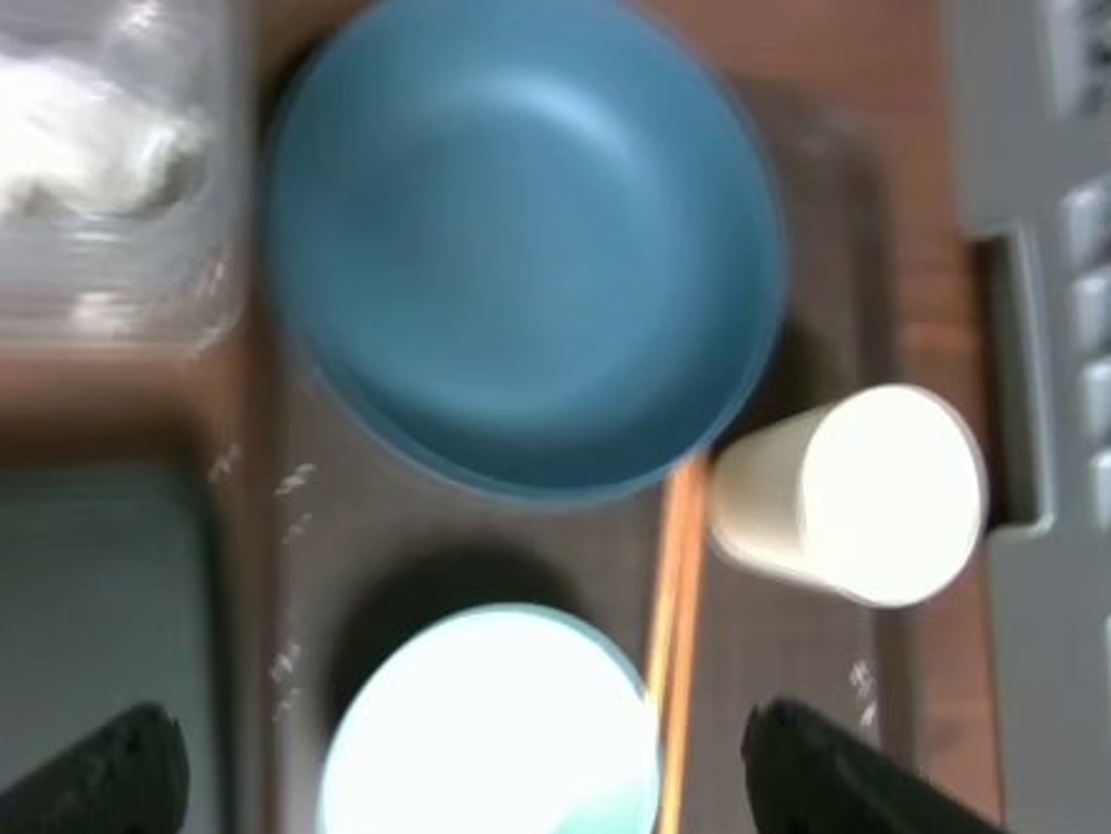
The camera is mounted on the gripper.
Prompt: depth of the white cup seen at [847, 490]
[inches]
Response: 11.2

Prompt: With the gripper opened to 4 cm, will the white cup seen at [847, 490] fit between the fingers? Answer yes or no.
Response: no

